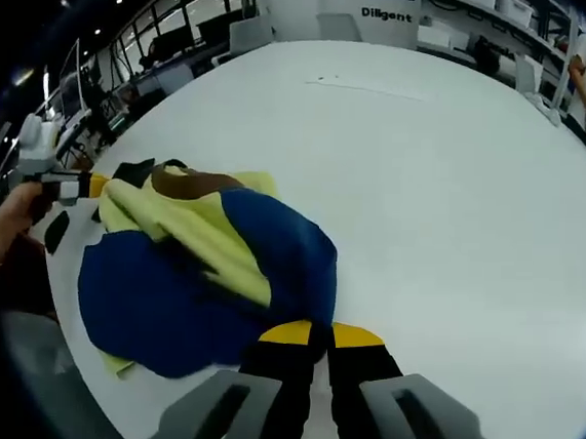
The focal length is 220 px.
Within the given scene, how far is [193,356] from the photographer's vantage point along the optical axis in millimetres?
114

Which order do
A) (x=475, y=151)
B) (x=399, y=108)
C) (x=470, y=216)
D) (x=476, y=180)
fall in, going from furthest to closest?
(x=399, y=108)
(x=475, y=151)
(x=476, y=180)
(x=470, y=216)

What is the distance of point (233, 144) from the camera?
249 mm

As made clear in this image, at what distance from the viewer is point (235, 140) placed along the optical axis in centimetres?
25.4

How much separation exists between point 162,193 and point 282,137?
145 mm

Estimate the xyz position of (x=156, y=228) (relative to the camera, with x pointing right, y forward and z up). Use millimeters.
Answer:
(-104, 141, -6)

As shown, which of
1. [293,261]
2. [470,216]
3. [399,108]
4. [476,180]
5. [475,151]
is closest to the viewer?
[293,261]

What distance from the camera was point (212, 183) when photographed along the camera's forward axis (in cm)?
15.3

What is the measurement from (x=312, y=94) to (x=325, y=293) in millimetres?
312

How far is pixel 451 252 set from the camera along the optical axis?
0.13 meters

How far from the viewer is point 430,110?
251mm

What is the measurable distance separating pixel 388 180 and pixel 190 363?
21.7cm

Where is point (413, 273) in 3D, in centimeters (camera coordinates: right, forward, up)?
(8.1, 12.8, -3.7)

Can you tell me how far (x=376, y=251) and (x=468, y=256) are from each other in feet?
0.26

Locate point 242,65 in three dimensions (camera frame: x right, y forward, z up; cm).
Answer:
(-17.1, 54.4, 48.4)

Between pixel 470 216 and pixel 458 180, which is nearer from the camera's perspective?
pixel 470 216

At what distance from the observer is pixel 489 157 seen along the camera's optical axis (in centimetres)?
18.1

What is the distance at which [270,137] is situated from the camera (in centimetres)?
24.3

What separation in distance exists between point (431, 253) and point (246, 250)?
5.09 inches

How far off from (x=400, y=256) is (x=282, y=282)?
0.275ft

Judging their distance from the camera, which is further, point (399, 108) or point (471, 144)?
point (399, 108)

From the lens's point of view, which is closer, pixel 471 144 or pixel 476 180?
pixel 476 180

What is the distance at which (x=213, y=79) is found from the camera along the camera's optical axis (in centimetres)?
49.2
